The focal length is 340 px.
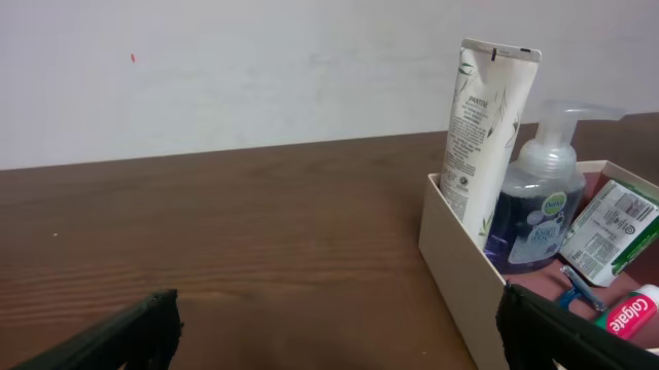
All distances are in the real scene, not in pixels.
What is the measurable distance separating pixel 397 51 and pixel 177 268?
466 millimetres

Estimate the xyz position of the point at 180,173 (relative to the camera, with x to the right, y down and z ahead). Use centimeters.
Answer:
(-24.2, -2.0, 53.5)

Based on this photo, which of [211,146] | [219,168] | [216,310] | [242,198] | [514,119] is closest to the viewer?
[514,119]

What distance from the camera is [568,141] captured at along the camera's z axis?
27.1cm

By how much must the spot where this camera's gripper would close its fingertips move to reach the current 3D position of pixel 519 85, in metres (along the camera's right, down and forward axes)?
(0.126, -0.101, 0.126)

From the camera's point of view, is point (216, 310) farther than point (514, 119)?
Yes

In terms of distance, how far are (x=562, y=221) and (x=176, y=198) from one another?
461mm

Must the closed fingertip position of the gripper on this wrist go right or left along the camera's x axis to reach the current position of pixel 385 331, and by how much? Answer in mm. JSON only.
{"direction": "right", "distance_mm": 46}

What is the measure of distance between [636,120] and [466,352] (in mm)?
707

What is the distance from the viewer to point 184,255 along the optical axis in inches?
14.49

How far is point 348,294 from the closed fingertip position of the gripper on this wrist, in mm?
230

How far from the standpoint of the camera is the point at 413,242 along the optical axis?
1.232 feet

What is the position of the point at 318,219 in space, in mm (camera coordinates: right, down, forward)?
(-16, 42, 417)

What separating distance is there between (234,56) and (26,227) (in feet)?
1.20

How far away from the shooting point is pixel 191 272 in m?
0.34

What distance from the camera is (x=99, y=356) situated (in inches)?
2.67

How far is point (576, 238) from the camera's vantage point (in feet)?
1.06

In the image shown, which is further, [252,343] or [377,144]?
[377,144]

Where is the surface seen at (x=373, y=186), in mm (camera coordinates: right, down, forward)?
(60, 1, 483)

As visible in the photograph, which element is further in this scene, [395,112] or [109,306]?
[395,112]

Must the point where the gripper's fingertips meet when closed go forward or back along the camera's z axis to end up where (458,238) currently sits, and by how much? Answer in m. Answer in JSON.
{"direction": "forward", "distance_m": 0.163}

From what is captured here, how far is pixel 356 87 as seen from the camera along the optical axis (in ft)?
1.91

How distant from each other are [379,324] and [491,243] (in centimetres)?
13.0

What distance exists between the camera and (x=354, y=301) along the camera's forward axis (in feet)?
1.01

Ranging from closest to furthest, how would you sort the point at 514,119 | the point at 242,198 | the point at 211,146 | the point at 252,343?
the point at 514,119
the point at 252,343
the point at 242,198
the point at 211,146

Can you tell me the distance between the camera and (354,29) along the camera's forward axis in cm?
53.3

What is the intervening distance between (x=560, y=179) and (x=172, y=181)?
0.50 metres
